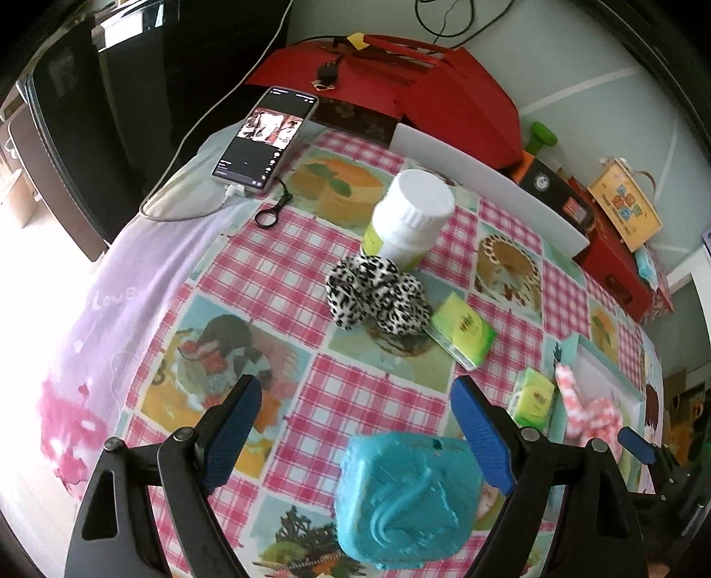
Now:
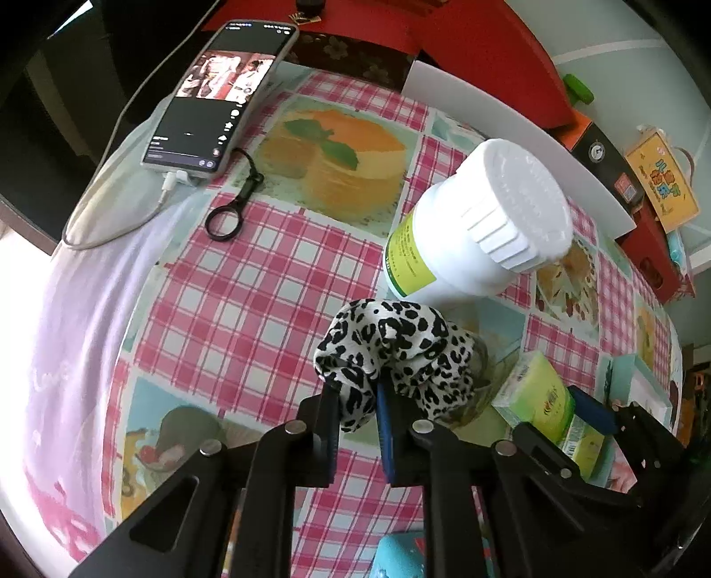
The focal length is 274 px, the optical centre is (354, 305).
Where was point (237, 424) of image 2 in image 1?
[259, 329]
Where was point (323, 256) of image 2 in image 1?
[325, 243]
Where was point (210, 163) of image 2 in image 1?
[259, 184]
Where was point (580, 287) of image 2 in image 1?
[521, 282]
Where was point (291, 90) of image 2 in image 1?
[311, 142]
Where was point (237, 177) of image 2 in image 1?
[275, 195]
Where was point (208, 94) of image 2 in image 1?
[259, 139]
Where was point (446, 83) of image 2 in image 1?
[420, 139]
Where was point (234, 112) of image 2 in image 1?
[276, 154]
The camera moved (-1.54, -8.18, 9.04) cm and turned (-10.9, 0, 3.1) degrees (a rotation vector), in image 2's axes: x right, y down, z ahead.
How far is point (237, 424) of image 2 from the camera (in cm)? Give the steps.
In image 1: (259, 329)
Lens distortion: too large to triangulate
Depth: about 12.7 cm
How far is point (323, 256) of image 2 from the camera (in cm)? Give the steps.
In image 1: (325, 243)
Lens distortion: small
Without the rotation = (325, 243) rotated by (10.9, 0, -3.1) degrees = (318, 187)
Parallax in y = 187 - 256 = -69 px
Pixels from centre = 187 - 305 = -118 px
Depth = (focal length * move down - pixels from centre * move ahead) / parallax = (274 * (-8.18) - (-118) * 9.04) / (-69) = (-2241.32 - (-1066.72)) / (-69) = -1174.6 / (-69) = 17.0 cm
